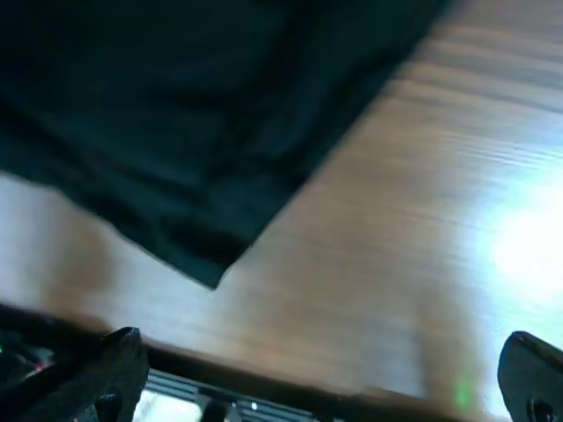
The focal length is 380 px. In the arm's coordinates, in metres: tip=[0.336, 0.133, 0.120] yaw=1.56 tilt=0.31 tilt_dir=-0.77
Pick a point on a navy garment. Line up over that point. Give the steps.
Navy garment: pixel (168, 107)
Going straight down, the gripper lands at: (378, 128)
Gap right in the picture ≈ -0.120 m
Gap up in the picture ≈ 0.001 m
Picture right, in the arm's axes = (cos(yaw), sin(yaw)) = (cos(1.56), sin(1.56)) = (0.011, 1.000)
Picture up, in the arm's axes = (-sin(yaw), cos(yaw)) = (-1.000, 0.011)
Move = gap right × picture right + gap up × picture up = -0.120 × (0.011, 1.000) + 0.001 × (-1.000, 0.011) = (-0.002, -0.120) m
Target = tip + move = (0.336, 0.133) + (-0.002, -0.120) = (0.334, 0.013) m
Distance to move = √((-0.002)² + (-0.120)²) = 0.120 m
Already lined up (within 0.02 m)? 0.120 ≥ 0.02, so no
